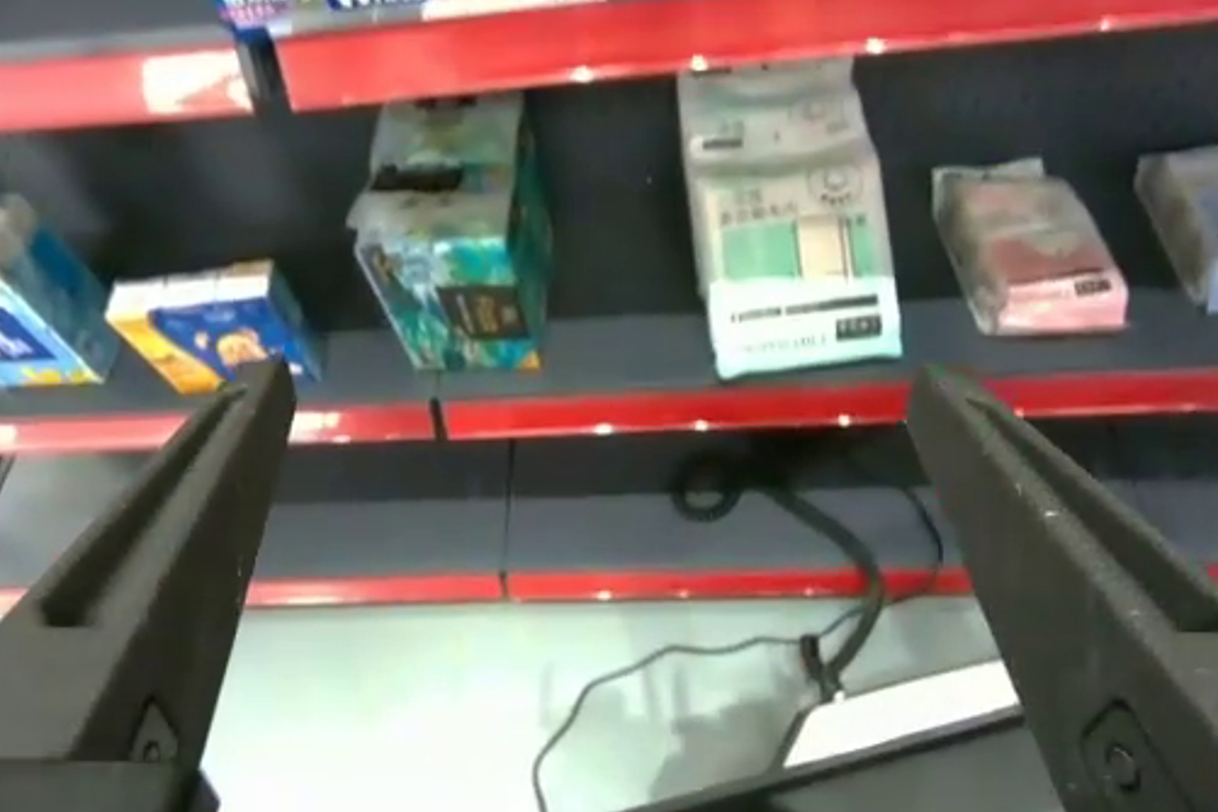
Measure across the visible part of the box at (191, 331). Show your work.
Real size ≈ 16.2 cm
Edge pixels: (125, 340), (301, 318)
Size in pixels = sqrt((301 - 125)^2 + (340 - 318)^2) = 177 px
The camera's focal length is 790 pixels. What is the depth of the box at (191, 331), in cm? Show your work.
Distance from the camera = focal length * real size / size in pixels = 790 * 16.2 / 177 = 72.3 cm
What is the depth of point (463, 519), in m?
1.110
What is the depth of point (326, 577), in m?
1.099
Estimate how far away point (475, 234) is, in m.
0.641
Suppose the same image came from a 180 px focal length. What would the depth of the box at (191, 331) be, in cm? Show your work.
Distance from the camera = focal length * real size / size in pixels = 180 * 16.2 / 177 = 16.5 cm
